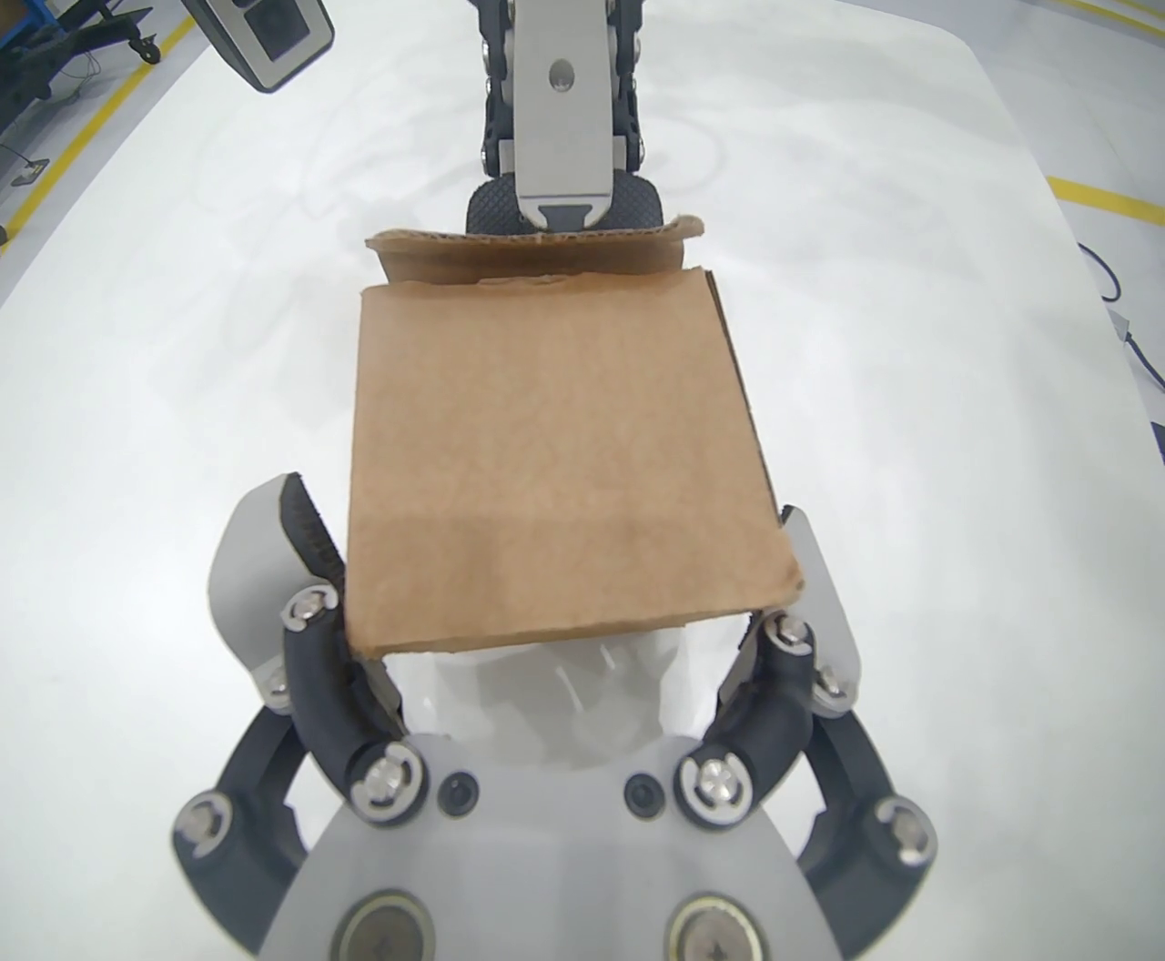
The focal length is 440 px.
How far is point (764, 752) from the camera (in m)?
0.06
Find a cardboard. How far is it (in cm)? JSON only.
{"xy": [560, 469], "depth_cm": 8.4}
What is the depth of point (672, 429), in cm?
9.0
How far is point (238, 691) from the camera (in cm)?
14.1
